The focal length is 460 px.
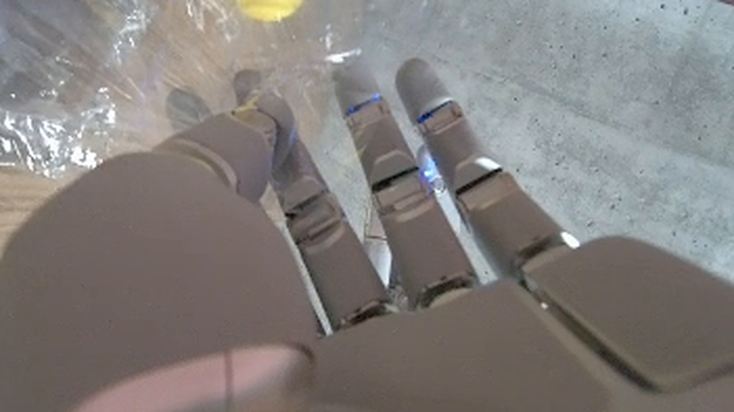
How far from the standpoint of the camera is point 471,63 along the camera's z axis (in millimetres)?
822

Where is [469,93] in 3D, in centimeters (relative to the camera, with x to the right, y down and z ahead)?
(16.7, -17.6, 82.0)

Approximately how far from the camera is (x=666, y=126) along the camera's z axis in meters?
0.82

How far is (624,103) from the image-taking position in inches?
32.18

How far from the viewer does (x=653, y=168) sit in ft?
2.67

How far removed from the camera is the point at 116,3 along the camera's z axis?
7.10 inches

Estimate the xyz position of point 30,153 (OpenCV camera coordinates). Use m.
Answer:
(-0.131, -0.019, 0.165)

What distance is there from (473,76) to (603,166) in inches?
9.73

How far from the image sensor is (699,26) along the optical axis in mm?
818

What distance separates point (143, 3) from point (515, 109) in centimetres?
71.4

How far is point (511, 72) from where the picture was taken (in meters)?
0.82

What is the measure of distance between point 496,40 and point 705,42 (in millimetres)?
316

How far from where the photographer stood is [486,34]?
2.698 feet

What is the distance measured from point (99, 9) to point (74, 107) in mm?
38

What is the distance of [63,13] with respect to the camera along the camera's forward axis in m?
0.16

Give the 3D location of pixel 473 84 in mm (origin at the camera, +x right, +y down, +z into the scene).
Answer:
(174, -189, 821)
